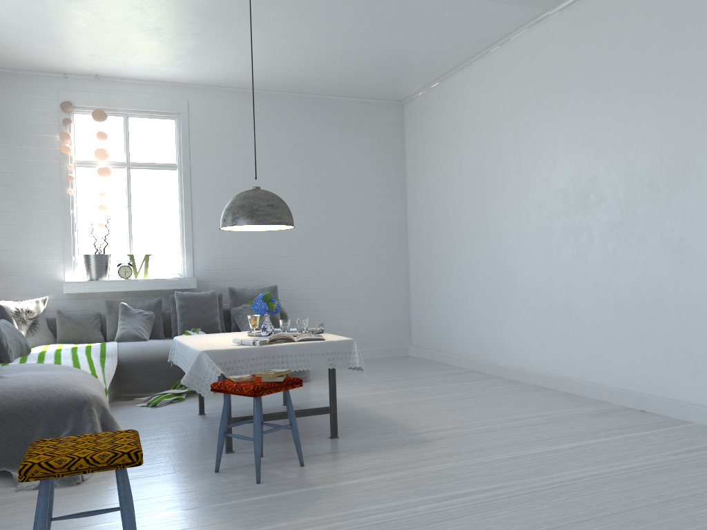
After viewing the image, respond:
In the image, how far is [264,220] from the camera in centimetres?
461

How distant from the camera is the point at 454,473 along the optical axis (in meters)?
3.60

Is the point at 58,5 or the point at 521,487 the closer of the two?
the point at 521,487

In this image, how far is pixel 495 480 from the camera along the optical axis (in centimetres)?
346

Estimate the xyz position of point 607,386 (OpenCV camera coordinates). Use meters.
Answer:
(2.23, 0.97, 5.39)

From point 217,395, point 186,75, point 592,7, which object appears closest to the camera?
point 592,7

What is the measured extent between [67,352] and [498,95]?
5.21 m

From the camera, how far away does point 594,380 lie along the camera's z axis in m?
5.55

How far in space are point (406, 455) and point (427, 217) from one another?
4816 mm

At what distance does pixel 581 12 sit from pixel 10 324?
590 centimetres

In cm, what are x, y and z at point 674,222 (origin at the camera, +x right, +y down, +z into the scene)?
(247, -41, 471)

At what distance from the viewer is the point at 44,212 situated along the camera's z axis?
7.15 meters

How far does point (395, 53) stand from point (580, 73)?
2178 millimetres

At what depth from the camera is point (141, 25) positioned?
593cm

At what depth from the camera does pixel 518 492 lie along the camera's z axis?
3.26 metres

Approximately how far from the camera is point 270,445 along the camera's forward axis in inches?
171

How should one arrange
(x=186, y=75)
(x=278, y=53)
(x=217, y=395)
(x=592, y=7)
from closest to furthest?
(x=592, y=7)
(x=217, y=395)
(x=278, y=53)
(x=186, y=75)

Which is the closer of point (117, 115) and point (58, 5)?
point (58, 5)

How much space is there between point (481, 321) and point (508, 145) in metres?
2.04

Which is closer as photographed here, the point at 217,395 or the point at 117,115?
the point at 217,395

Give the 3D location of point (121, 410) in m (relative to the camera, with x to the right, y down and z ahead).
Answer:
(-2.16, 1.25, 5.71)

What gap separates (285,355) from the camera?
428 cm

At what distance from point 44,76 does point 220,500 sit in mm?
6000
